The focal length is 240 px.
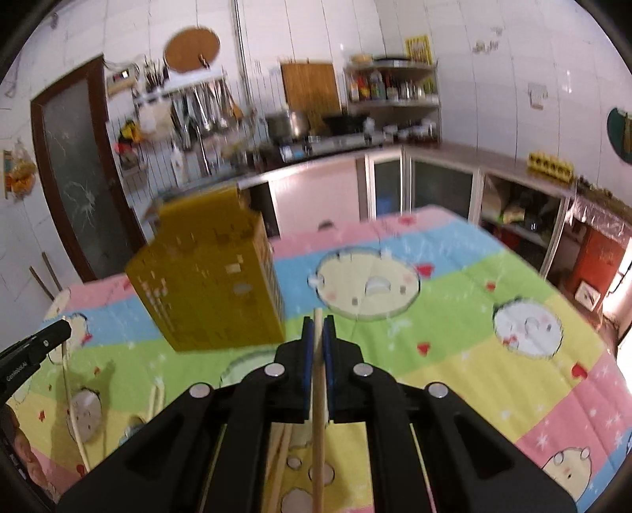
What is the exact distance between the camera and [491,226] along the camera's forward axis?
118.4 centimetres

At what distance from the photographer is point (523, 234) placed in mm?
913

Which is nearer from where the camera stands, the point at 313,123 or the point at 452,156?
the point at 452,156

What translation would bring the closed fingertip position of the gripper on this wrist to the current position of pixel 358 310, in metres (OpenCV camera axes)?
(0.048, 0.025, 0.153)

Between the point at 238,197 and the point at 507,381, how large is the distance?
0.341 meters

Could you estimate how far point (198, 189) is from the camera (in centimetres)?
106.6

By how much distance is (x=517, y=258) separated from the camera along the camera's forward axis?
27.9cm

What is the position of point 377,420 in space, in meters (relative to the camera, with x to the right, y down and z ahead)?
(0.016, 0.042, 0.051)

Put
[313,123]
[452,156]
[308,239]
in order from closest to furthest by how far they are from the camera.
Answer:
[308,239], [452,156], [313,123]

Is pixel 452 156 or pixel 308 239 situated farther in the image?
pixel 452 156

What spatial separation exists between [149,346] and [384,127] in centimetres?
213.1

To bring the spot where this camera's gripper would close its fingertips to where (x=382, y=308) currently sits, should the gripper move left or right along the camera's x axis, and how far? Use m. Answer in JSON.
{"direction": "right", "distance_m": 0.077}

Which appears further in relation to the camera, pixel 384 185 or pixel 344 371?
pixel 384 185

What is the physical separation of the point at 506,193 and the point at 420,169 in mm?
568

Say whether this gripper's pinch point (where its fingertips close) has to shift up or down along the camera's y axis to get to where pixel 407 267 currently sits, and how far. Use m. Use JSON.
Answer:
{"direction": "up", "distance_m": 0.025}

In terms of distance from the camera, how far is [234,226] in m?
0.268

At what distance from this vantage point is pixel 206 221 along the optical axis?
259 millimetres

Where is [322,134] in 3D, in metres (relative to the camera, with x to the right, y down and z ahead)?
(0.034, -0.789, 1.403)

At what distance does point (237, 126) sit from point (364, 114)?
0.798 m

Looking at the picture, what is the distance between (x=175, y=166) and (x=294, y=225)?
82.9 centimetres

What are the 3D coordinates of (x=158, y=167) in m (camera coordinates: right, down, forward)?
(-0.985, -0.567, 1.202)

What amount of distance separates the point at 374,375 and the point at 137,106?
160.4cm

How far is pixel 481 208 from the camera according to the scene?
43.53 inches

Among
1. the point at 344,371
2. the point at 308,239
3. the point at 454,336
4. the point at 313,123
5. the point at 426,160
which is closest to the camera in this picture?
the point at 344,371

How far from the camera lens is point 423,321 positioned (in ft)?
0.809

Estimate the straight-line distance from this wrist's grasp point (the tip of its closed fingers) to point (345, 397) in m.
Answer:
0.063

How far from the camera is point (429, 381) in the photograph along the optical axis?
18.8 centimetres
